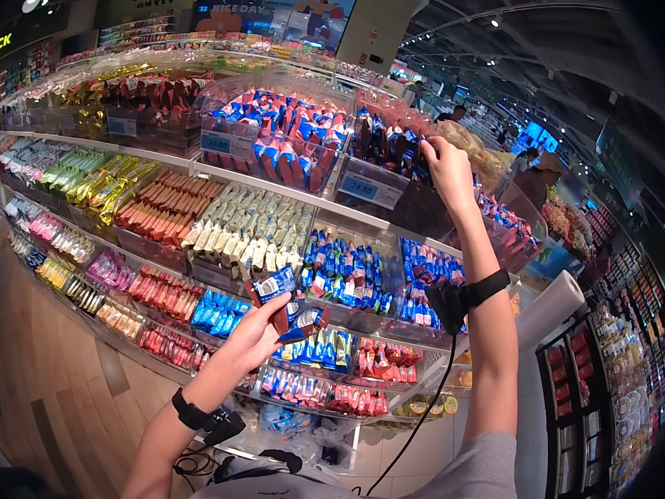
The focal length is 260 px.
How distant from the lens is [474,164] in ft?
2.07

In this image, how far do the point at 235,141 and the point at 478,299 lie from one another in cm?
41.3

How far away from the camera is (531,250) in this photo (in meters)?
0.45

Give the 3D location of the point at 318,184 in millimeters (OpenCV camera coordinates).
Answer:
(-22, -106, 412)

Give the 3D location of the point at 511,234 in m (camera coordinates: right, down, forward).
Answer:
(0.371, -0.031, 0.432)

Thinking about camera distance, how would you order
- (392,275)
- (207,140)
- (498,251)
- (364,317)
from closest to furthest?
(207,140) → (498,251) → (364,317) → (392,275)

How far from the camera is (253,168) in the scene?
1.321 ft

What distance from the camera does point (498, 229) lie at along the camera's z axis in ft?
1.41

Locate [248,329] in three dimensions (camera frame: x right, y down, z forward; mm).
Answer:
(-108, 102, 305)

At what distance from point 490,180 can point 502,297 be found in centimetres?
56.8

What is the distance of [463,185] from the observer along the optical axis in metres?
0.29

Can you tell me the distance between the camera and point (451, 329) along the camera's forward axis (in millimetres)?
295

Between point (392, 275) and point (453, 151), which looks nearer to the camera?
point (453, 151)

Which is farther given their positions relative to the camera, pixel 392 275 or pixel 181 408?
pixel 392 275

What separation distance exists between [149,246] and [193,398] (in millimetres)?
431

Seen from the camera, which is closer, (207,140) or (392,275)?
(207,140)

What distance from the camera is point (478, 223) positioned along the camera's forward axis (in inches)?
11.13

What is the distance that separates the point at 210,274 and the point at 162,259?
0.15m

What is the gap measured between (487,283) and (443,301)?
61 mm

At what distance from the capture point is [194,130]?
0.38 m

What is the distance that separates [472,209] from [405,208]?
0.15 meters

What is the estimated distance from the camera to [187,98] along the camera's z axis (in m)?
0.33

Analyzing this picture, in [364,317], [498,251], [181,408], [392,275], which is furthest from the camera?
[392,275]
